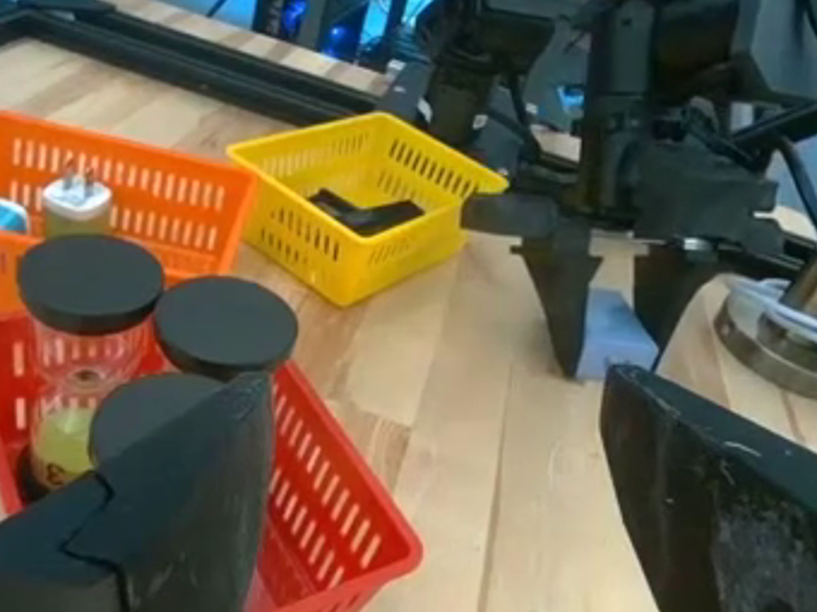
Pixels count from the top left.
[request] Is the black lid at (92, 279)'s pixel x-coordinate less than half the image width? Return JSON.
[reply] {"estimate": "yes"}
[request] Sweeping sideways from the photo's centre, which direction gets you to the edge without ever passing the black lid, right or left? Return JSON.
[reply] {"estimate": "right"}
